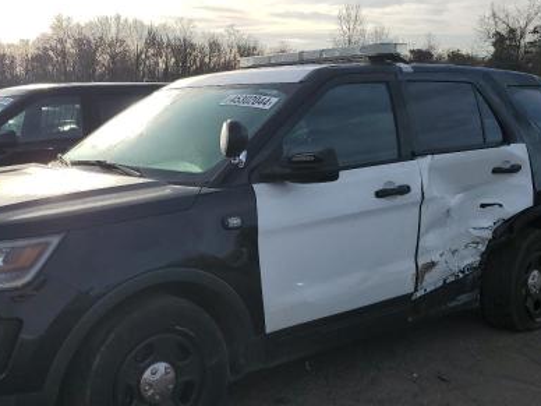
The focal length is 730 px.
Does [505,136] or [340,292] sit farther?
[505,136]

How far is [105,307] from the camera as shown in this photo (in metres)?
2.94

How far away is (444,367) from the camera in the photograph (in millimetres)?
4605

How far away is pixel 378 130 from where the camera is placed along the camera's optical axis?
14.0ft

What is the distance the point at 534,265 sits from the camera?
207 inches

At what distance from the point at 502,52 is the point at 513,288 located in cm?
6158

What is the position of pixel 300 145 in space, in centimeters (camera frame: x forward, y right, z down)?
(382, 15, -29)

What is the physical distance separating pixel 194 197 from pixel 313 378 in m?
1.61

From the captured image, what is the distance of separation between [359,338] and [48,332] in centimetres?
188

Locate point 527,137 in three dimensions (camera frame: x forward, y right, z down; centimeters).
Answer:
(521, 175, -44)

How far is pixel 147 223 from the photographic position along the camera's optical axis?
3150mm

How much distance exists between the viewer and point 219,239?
132 inches

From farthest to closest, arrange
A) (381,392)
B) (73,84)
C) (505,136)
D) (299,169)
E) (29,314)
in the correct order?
1. (73,84)
2. (505,136)
3. (381,392)
4. (299,169)
5. (29,314)

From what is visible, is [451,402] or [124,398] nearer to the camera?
[124,398]

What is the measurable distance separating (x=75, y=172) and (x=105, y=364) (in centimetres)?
128

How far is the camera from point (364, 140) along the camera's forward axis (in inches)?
164

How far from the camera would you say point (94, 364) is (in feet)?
9.70

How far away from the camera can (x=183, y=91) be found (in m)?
4.50

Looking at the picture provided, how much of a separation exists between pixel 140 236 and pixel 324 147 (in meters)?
1.25

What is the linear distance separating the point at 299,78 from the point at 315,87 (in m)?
0.11

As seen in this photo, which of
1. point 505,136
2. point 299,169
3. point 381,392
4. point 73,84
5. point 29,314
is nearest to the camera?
point 29,314

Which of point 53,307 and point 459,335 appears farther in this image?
point 459,335

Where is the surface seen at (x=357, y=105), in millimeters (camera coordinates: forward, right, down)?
(4200, 484, -545)
